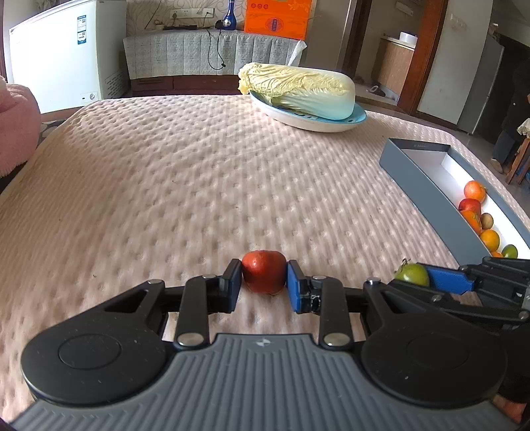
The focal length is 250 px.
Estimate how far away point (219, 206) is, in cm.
22.4
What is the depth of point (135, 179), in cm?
23.4
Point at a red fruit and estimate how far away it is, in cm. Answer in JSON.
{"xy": [264, 267], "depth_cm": 14.3}
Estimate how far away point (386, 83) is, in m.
2.756
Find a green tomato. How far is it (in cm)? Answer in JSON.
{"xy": [413, 273], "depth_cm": 15.9}
